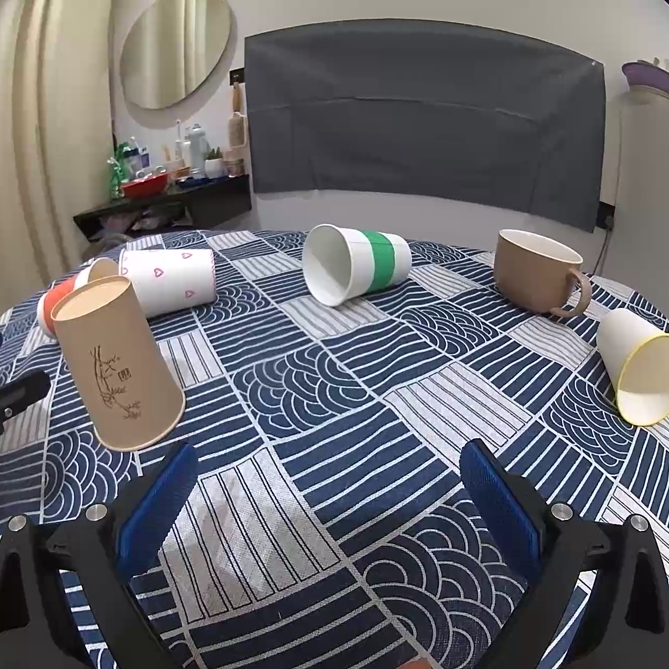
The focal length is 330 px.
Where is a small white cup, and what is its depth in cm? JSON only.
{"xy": [382, 263], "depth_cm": 28.4}
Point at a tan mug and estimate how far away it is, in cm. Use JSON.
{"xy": [535, 271], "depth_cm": 25.6}
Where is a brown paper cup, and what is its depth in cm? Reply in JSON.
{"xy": [129, 392], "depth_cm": 15.1}
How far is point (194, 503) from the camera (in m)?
0.14
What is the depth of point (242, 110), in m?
0.86
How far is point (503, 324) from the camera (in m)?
0.27
